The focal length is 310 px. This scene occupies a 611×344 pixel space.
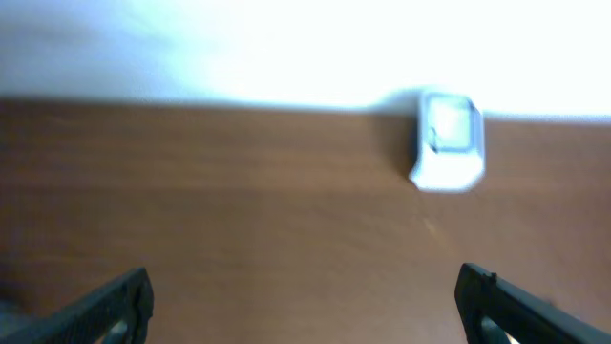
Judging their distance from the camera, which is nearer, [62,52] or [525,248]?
[62,52]

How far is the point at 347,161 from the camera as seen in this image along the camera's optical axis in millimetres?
492

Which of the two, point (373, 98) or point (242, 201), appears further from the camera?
point (373, 98)

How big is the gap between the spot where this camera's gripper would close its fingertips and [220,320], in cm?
34.2

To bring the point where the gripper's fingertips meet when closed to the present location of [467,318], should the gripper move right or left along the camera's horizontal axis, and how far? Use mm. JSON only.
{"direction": "right", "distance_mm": 46}

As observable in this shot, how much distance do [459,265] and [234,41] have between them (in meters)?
0.447

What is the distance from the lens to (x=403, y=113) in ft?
1.773

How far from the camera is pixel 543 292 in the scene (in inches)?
17.26

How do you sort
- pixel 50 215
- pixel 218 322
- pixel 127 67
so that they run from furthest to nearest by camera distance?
pixel 127 67
pixel 50 215
pixel 218 322

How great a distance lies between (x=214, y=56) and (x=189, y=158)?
0.153m

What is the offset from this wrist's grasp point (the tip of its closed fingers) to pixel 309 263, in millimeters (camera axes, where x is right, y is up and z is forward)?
(5, -90, 328)

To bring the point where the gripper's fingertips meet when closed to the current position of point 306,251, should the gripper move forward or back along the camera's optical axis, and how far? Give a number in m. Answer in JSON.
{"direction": "forward", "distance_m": 0.334}

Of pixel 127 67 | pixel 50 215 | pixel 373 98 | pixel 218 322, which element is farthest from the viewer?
pixel 373 98

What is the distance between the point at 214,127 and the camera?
1.616 ft

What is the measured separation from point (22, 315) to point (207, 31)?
0.406 metres

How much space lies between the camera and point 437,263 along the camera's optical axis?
0.440m

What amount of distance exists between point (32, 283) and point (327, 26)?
490 millimetres

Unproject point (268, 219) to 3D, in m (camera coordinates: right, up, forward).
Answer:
(-0.054, -0.066, 0.442)

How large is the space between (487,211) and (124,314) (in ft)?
1.702

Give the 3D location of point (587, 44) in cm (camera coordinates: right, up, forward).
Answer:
(39.4, 18.0, 43.1)

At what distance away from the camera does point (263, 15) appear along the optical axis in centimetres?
38.6

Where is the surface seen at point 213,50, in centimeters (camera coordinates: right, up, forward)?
(-13.1, 17.3, 43.5)

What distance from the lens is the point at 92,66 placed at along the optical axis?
17.60 inches

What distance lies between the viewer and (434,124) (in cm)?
44.7

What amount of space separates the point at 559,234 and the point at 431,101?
0.294 m

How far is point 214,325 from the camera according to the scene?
1.248ft

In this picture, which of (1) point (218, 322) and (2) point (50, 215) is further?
(2) point (50, 215)
